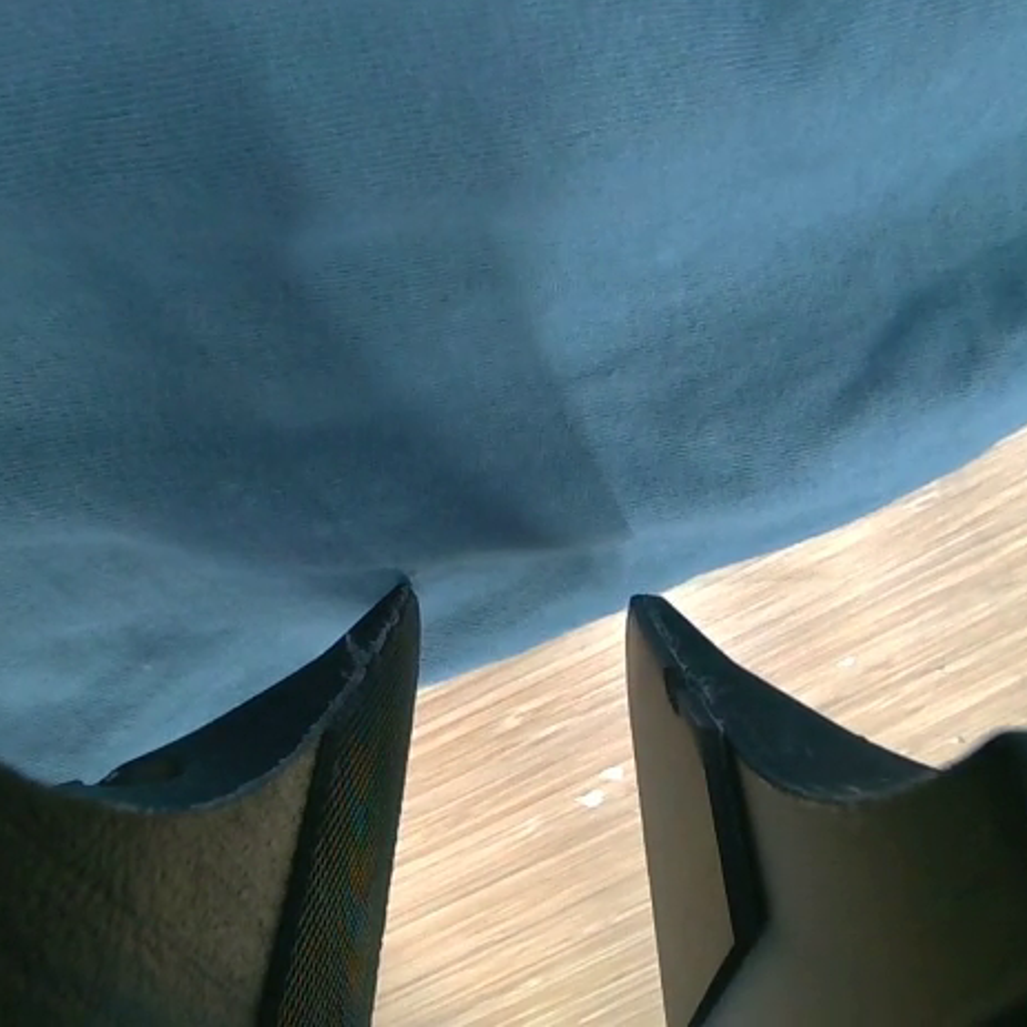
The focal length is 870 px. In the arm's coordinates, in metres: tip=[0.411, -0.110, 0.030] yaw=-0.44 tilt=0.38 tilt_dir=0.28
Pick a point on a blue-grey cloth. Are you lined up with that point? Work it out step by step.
Blue-grey cloth: at (276, 289)
Spot straight below the gripper: (516, 579)
Offset right in the image ~ -0.033 m
Offset up in the image ~ 0.060 m
Image right, in the arm's axes = (cos(yaw), sin(yaw)) = (cos(-0.44), sin(-0.44)) = (0.905, -0.426)
Image up, in the arm's axes = (-sin(yaw), cos(yaw)) = (0.426, 0.905)
Move = offset right * image right + offset up * image up = -0.033 * (0.905, -0.426) + 0.060 * (0.426, 0.905) = (-0.004, 0.068) m
Goal = tip + move = (0.411, -0.110) + (-0.004, 0.068) = (0.407, -0.042) m
Length of the move = sqrt((-0.004)**2 + 0.068**2) = 0.068 m
Lined up (within 0.02 m)? 0.068 >= 0.02, so no
